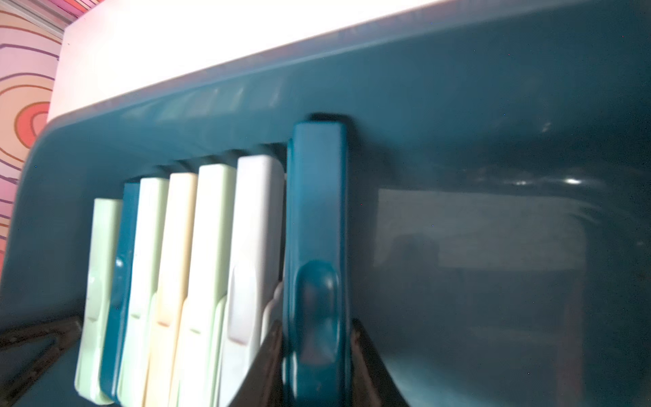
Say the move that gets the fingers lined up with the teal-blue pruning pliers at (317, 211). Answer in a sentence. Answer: Aiming the tool tip at the teal-blue pruning pliers without moving forward requires 0.0 in left and 2.0 in up.
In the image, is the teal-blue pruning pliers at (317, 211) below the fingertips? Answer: No.
